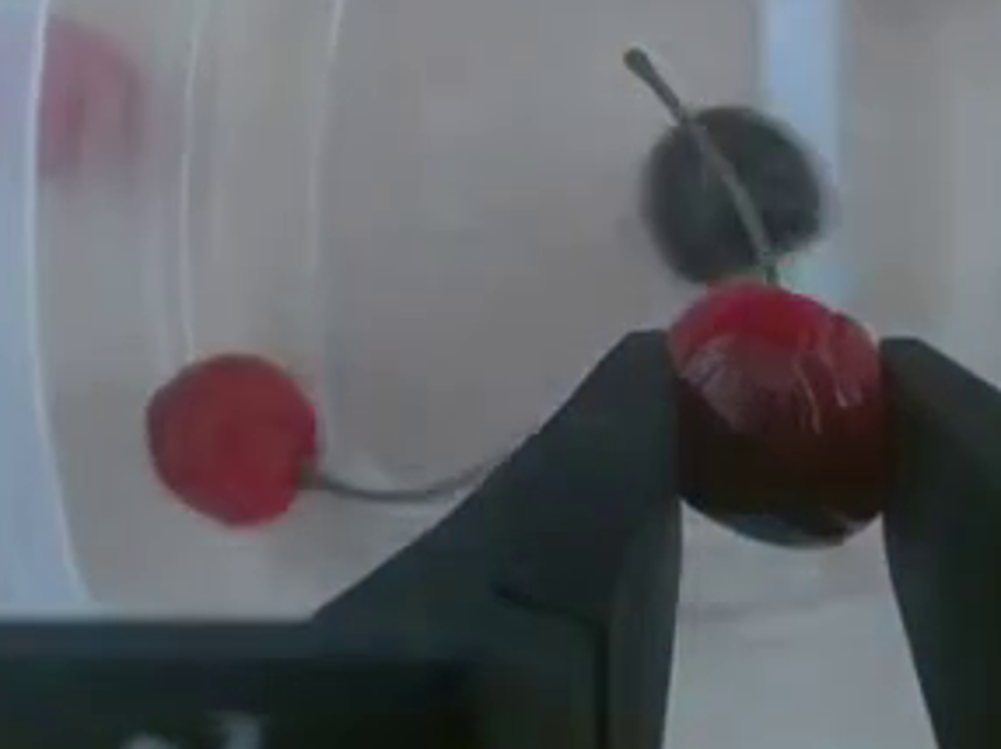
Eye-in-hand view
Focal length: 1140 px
1. In a pixel editor, which arrow, right or left, would you hold to drag a marker placed on the red berry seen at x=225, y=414 over to the red cherry seen at x=778, y=369?
right
2. If the image were spun half a turn in its own plane, would the red cherry seen at x=778, y=369 lie to the left or right of the red berry?
left
3. Someone ordered these by distance from the lens, farthest first: the red berry, then the red cherry seen at x=778, y=369. Is that wrong or correct?
correct
